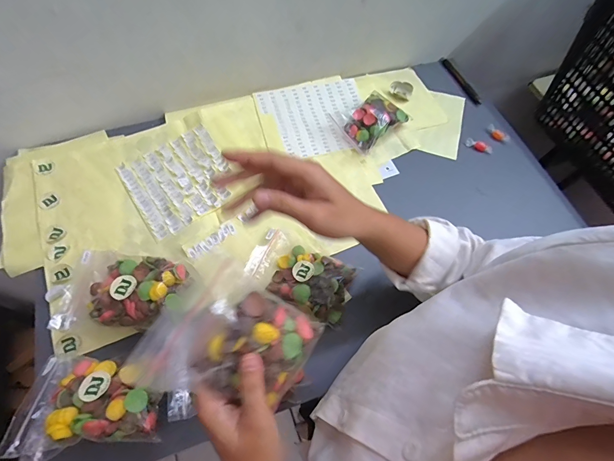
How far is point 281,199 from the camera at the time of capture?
263 millimetres

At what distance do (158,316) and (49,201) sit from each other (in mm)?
283

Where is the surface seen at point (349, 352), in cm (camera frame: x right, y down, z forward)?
(5.1, 14.8, 39.4)

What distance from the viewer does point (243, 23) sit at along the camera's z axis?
0.492 metres

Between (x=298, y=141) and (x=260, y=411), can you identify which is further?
(x=298, y=141)

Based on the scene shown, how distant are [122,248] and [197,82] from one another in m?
0.295

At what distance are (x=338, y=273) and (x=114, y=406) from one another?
279mm

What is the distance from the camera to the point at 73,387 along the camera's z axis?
336 mm

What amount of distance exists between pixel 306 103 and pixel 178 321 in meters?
0.428

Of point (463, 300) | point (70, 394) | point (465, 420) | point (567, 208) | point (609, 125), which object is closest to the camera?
point (465, 420)

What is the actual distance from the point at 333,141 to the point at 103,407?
0.475 m

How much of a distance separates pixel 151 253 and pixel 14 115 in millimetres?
298

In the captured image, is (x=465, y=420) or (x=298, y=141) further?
(x=298, y=141)

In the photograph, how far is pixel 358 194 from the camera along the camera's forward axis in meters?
0.525

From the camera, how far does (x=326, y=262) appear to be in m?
0.434

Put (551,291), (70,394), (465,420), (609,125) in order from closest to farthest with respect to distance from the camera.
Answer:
(465,420)
(551,291)
(70,394)
(609,125)

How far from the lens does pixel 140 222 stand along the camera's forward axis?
0.484 metres

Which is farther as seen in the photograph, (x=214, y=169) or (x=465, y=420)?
(x=214, y=169)

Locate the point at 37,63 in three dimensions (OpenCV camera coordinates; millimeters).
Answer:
(-366, -226, 442)

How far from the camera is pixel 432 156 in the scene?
566mm

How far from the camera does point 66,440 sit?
0.309 metres

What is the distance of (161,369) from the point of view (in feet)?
1.152

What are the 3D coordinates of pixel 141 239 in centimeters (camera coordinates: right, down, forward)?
(-24.0, 1.4, 47.2)
